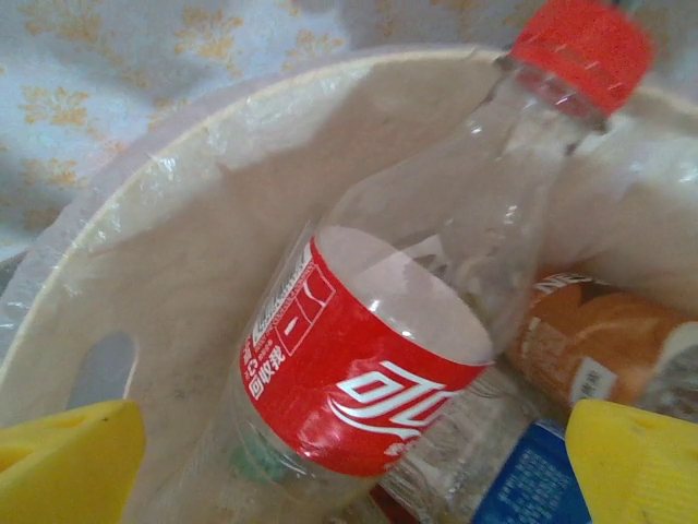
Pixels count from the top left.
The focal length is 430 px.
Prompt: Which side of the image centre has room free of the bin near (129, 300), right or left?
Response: right

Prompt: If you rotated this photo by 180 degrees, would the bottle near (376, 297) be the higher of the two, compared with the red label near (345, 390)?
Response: no

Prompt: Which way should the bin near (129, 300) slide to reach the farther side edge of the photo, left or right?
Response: right

